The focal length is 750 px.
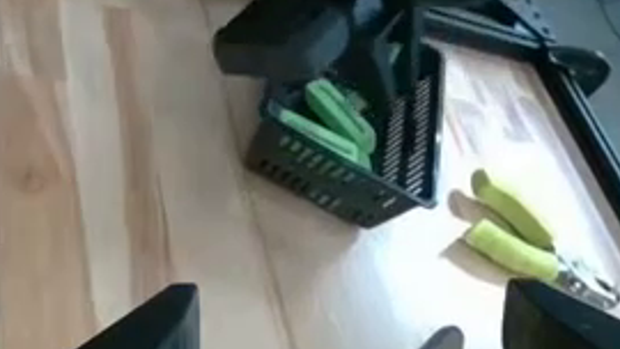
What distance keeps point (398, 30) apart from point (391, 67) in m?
0.03

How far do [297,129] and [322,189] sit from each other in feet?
0.13

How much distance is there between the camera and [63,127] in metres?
0.38

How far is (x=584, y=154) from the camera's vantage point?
0.65m

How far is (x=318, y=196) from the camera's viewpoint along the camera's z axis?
1.433 feet

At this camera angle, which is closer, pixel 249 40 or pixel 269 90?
pixel 249 40

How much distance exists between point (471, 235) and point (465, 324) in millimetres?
63

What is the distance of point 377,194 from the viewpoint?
1.393 ft

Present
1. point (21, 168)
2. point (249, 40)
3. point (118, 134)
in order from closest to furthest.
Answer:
point (249, 40), point (21, 168), point (118, 134)

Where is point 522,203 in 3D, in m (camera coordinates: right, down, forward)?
(0.147, 0.020, 0.521)

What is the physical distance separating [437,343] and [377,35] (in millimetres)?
140

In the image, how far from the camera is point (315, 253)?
1.380 ft

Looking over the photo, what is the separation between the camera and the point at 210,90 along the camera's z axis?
458mm

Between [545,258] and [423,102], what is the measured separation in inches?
5.21

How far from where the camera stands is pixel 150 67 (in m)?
0.44

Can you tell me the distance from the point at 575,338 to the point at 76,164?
0.32m

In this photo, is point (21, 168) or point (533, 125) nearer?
point (21, 168)

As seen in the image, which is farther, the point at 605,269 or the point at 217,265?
the point at 605,269

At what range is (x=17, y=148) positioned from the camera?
14.20 inches

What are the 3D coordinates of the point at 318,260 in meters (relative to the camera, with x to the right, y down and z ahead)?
(0.004, 0.048, 0.418)

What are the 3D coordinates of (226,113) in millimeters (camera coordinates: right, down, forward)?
(-51, -36, 452)

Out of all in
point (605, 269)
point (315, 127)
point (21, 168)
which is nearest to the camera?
point (21, 168)

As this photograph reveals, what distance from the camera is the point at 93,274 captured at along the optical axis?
0.34 m
